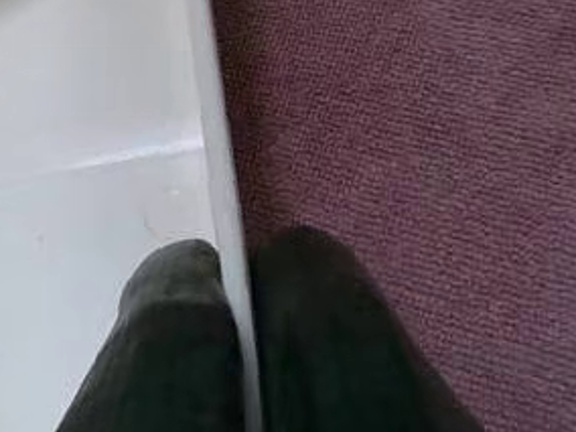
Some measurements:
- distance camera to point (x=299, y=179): 13.3 centimeters
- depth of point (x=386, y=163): 13.0 centimeters
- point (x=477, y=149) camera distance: 12.8 centimeters
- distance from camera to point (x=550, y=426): 11.0 centimeters
